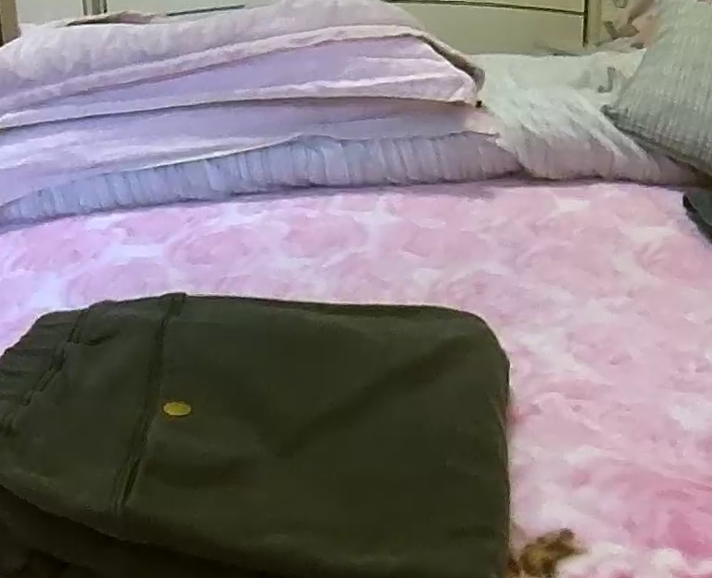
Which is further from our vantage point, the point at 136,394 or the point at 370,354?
the point at 370,354

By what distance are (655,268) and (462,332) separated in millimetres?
382

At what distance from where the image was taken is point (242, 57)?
2.866 ft

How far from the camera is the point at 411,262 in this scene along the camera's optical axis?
0.718 meters

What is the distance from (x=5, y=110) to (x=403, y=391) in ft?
2.535

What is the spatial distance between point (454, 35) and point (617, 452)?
2.233 m

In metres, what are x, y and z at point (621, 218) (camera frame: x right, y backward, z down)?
(0.344, -0.860, -0.105)

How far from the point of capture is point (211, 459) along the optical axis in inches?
12.06

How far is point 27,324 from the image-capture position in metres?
0.611

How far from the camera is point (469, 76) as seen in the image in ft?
2.971

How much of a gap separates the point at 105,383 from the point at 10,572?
0.114 m

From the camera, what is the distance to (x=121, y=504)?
0.893 feet

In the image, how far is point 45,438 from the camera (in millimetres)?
314

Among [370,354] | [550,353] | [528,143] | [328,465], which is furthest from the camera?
[528,143]

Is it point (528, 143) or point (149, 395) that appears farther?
point (528, 143)

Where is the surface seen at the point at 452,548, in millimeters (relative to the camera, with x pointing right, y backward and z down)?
(40, -269, 106)

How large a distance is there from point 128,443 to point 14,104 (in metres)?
0.739

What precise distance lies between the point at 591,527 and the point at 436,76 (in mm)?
678

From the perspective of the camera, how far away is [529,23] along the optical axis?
2371mm

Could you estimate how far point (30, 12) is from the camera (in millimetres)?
2055

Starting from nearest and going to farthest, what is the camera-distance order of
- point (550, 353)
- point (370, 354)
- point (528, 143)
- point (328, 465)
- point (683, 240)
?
point (328, 465) → point (370, 354) → point (550, 353) → point (683, 240) → point (528, 143)

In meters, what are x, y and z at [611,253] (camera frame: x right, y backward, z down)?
(0.287, -0.750, -0.050)

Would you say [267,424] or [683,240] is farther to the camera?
[683,240]
